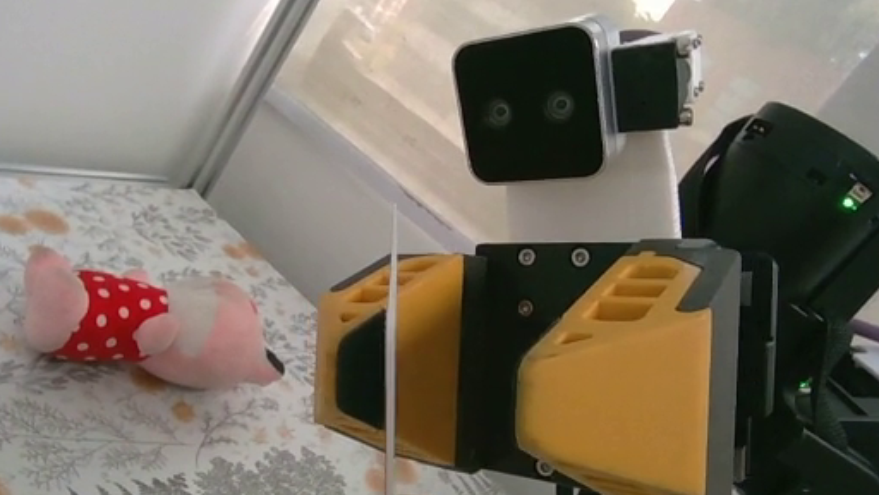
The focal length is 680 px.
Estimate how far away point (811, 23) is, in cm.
63.4
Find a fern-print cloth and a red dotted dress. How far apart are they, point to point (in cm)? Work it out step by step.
Fern-print cloth: pixel (14, 490), depth: about 39.2 cm
Red dotted dress: pixel (122, 303), depth: about 48.7 cm
Offset across the image: about 11.1 cm
Depth offset = 48.7 - 39.2 = 9.5 cm
Total distance = sqrt(offset across the image^2 + depth offset^2) = sqrt(11.1^2 + 9.5^2) = 14.6 cm
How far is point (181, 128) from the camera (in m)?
0.89
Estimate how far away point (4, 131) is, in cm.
70.1
